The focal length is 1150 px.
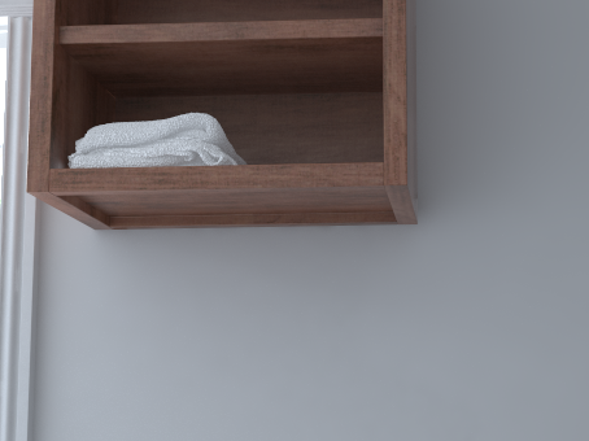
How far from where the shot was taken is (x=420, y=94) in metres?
2.31

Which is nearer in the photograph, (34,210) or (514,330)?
(514,330)

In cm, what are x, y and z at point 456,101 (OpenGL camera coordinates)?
(32, 24, -230)

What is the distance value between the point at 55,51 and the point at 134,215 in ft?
1.29

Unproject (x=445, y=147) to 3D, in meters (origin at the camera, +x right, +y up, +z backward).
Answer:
(0.30, 0.15, -2.28)

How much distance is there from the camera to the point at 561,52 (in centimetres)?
228

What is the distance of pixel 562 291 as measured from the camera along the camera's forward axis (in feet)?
7.20

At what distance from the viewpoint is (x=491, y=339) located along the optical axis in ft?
7.21

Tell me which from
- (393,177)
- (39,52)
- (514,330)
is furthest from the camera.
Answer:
(514,330)

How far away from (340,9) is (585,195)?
0.62 metres

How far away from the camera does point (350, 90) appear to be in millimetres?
2299

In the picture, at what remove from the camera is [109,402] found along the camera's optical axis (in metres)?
2.29

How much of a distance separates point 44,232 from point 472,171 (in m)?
0.87

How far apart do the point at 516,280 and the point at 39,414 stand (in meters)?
0.97

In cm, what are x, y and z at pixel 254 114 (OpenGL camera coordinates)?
(-8, 21, -234)

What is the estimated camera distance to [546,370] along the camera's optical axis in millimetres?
2170

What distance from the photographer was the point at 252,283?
2.29m

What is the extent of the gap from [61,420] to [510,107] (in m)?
1.08

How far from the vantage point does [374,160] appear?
2.28 meters

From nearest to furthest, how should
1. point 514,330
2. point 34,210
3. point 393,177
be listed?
point 393,177 → point 514,330 → point 34,210

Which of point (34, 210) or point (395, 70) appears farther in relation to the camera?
point (34, 210)

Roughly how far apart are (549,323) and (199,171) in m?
0.74
